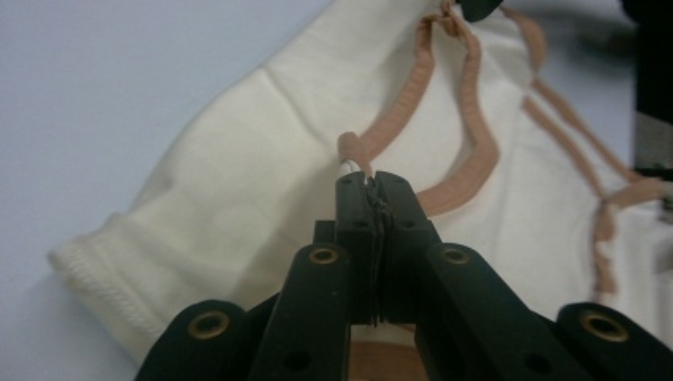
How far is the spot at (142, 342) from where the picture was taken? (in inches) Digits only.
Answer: 3.6
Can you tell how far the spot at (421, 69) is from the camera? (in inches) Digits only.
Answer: 7.8
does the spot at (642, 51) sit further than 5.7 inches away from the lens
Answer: Yep
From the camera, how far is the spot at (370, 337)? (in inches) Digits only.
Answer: 4.0
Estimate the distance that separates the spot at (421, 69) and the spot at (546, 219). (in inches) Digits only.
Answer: 4.1
